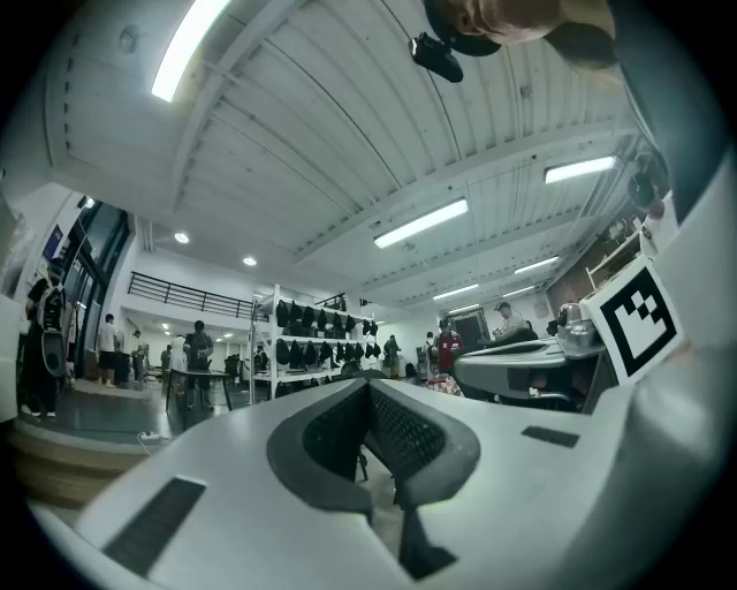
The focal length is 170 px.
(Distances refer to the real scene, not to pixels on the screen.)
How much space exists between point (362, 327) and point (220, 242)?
2.672 m

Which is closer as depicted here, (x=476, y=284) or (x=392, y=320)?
(x=476, y=284)

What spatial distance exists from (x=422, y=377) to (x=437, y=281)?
3.562m

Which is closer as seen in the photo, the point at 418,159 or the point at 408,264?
the point at 418,159

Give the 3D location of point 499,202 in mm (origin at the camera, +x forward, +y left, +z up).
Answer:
(2068, -1993, 1380)

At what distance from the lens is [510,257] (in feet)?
11.986

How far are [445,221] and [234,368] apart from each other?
7.933 m

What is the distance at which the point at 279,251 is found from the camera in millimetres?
2625

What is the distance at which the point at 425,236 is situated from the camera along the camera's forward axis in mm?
2810

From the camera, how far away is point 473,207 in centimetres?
219.9

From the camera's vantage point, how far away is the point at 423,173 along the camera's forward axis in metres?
1.682

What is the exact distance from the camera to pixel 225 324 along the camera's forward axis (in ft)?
18.901

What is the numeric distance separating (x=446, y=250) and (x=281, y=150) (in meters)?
3.174

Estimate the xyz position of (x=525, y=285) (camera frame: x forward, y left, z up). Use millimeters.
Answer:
(4707, -5409, 287)

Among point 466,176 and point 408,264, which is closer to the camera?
point 466,176

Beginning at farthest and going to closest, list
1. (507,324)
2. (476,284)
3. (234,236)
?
(476,284) → (507,324) → (234,236)

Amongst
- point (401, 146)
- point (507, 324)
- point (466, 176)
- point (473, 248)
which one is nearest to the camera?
point (401, 146)

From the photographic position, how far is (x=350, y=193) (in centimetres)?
186.6

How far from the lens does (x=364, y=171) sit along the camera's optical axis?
161.2 centimetres

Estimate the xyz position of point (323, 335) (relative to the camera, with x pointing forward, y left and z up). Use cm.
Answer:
(239.0, 62.3, -60.2)

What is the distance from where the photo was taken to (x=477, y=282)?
182.19 inches

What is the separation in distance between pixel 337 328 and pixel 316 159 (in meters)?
2.096

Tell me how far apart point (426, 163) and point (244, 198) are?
6.867 ft
